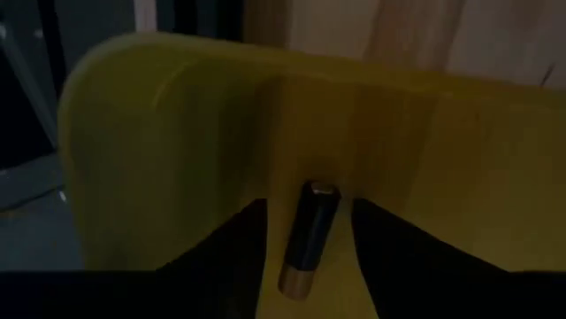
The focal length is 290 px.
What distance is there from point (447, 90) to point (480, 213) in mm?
46

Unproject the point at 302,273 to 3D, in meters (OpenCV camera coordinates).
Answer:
(0.007, 0.043, 0.111)

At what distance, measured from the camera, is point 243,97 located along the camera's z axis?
0.10 m

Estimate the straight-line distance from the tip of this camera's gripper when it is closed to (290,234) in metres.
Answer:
0.01

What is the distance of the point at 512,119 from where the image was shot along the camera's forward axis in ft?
0.28

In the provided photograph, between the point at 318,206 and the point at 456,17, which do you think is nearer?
the point at 456,17

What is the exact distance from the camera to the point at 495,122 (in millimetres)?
88

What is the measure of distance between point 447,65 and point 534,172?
0.04m

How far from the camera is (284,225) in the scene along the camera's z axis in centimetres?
11.8

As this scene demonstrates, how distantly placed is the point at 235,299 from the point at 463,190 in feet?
0.27

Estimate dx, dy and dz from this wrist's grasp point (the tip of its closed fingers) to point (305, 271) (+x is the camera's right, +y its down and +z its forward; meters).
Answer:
(-0.002, 0.023, 0.001)

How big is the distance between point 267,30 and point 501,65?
2.79 inches

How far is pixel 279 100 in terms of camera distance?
100 mm

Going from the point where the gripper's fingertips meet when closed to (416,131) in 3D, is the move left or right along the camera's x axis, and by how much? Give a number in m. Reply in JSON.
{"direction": "right", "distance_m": 0.034}

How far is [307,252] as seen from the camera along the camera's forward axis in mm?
108

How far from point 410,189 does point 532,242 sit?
0.151 feet

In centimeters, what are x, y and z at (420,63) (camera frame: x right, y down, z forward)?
(4.1, -3.0, 8.7)

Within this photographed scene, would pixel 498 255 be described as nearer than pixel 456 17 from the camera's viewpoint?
No

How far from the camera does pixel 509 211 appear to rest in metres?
0.10

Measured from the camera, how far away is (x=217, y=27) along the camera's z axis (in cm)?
9.0

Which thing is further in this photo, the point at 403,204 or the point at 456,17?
the point at 403,204

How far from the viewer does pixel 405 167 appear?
0.10 metres

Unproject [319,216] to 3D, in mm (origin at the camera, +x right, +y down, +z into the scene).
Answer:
(12, 19, 102)

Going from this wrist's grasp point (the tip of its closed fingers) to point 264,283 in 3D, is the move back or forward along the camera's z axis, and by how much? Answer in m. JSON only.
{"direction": "forward", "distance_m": 0.023}

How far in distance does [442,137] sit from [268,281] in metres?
0.09
